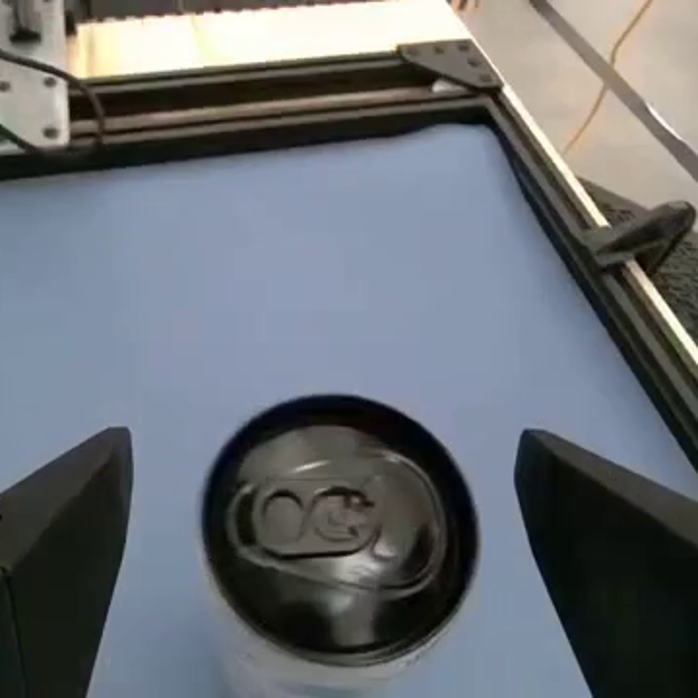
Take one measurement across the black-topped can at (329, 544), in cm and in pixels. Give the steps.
Actual size: about 5.6 cm
Opposite edges: (206, 562), (475, 524)
Size in pixels = sqrt((475 - 206)^2 + (562 - 524)^2) = 272 px
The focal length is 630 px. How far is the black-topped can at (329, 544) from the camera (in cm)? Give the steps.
Depth = focal length * actual size / size in pixels = 630 * 5.6 / 272 = 13.0 cm
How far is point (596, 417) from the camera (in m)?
0.32
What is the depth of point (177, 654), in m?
0.24
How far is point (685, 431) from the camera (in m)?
0.31
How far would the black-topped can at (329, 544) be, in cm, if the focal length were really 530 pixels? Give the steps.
Depth = focal length * actual size / size in pixels = 530 * 5.6 / 272 = 10.9 cm
